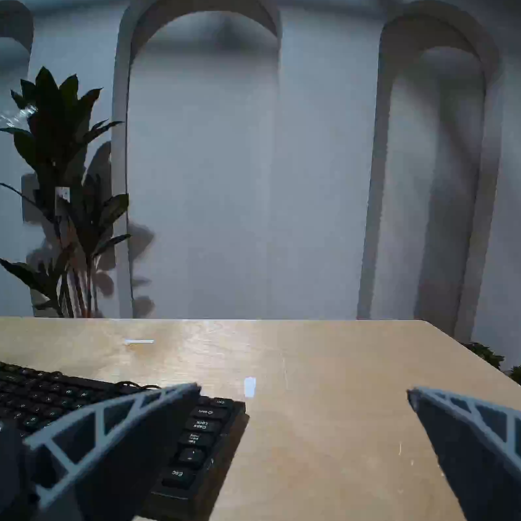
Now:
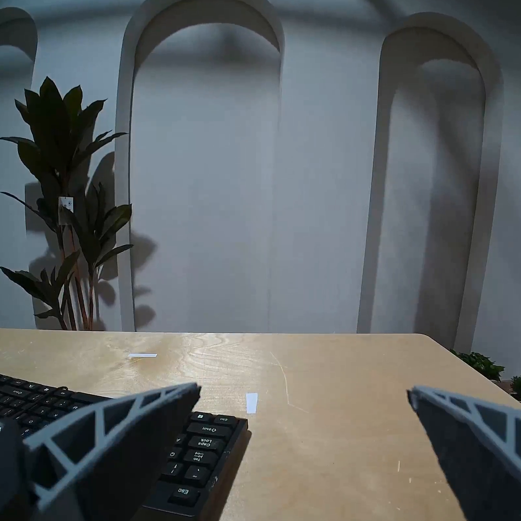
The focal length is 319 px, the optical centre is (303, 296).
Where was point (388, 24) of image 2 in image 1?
[388, 11]
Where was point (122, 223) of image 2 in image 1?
[119, 213]
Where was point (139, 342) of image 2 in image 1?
[135, 329]
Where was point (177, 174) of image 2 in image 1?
[174, 164]
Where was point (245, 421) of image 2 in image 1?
[242, 404]
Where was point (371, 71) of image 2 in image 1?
[370, 58]
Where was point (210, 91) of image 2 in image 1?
[207, 79]
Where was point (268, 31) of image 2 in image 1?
[266, 19]
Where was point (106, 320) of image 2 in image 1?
[105, 311]
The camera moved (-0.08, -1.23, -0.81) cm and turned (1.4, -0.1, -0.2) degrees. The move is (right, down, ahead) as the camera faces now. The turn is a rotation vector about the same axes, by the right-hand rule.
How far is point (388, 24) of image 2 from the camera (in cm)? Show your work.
Same point in image 1: (388, 11)
Lens distortion: too large to triangulate
Depth by eye ≈ 152.2 cm
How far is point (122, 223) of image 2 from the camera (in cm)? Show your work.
Same point in image 1: (119, 213)
Lens distortion: too large to triangulate
Depth by eye ≈ 151.2 cm
